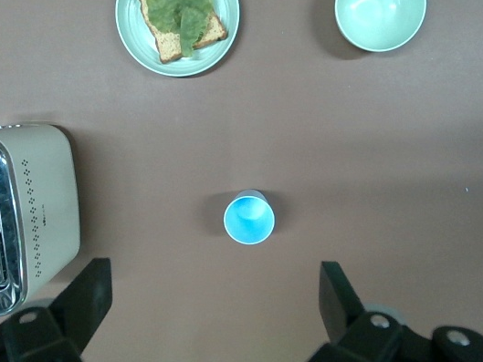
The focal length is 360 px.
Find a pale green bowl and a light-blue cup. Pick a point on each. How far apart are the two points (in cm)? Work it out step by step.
Pale green bowl: pixel (380, 1), depth ~ 55.8 cm
Light-blue cup: pixel (248, 218), depth ~ 60.1 cm
Gap across the image ~ 40.9 cm
Depth gap = 60.1 - 55.8 = 4.3 cm
Straight-line distance = sqrt(gap across the image**2 + depth gap**2) = sqrt(40.9**2 + 4.3**2) = 41.1 cm
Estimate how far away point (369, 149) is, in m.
0.603
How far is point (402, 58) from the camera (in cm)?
58.3
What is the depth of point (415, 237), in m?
0.620
